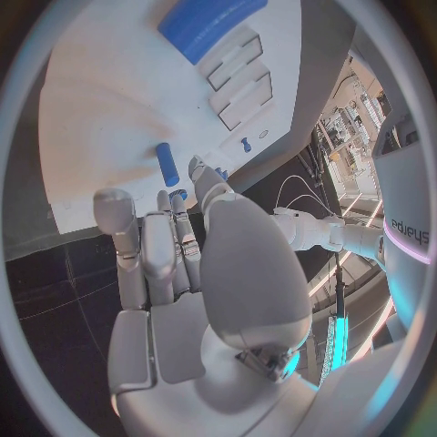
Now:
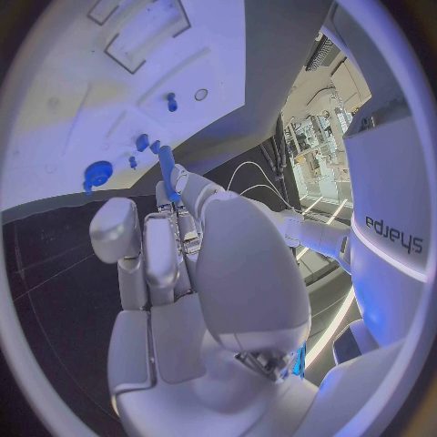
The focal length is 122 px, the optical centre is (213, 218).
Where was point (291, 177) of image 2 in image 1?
[329, 181]
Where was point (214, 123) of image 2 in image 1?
[266, 149]
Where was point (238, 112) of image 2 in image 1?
[284, 137]
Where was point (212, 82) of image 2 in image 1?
[271, 123]
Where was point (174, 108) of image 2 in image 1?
[248, 150]
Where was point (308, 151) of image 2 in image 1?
[341, 147]
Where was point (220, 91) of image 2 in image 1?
[275, 128]
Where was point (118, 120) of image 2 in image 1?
[203, 159]
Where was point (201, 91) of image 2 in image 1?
[264, 132]
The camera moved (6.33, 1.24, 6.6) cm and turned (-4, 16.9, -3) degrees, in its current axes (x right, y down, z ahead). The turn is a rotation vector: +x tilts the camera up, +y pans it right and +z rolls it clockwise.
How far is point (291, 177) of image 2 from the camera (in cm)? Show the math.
In image 1: (329, 181)
Lens distortion: too large to triangulate
Depth by eye ≈ 121.8 cm
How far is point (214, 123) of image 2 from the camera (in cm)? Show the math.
In image 1: (266, 149)
Lens distortion: too large to triangulate
Depth by eye ≈ 26.7 cm
